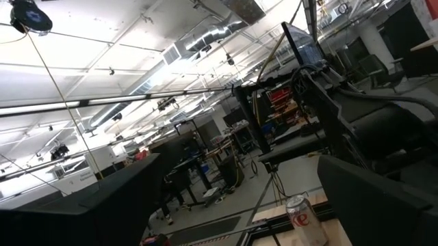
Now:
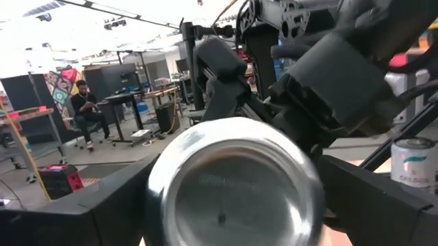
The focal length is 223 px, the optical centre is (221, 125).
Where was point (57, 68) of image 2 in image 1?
[129, 154]
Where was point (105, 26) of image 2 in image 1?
[159, 108]
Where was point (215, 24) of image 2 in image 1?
[259, 81]
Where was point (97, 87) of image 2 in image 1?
[165, 160]
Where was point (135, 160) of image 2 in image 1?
[212, 220]
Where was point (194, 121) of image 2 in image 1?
[265, 164]
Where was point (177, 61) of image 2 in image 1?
[224, 118]
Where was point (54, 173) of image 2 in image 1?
[150, 244]
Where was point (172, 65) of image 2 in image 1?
[221, 123]
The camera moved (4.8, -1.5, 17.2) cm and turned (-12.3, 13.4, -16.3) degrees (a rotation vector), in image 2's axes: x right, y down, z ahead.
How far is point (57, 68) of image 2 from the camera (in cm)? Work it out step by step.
Match in image 1: (129, 154)
Lens distortion: small
Corrected for the turn = (129, 154) rotated by (12.3, -13.4, 16.3) degrees = (61, 68)
Shift in x = 61 - 57 = 4 px, too small to triangulate
Depth: about 440.9 cm
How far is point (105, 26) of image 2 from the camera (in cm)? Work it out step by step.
Match in image 1: (159, 108)
Lens distortion: small
Corrected for the turn = (159, 108) rotated by (12.3, -13.4, 16.3) degrees = (109, 27)
Shift in x = 109 - 105 = 4 px, too small to triangulate
Depth: about 450.7 cm
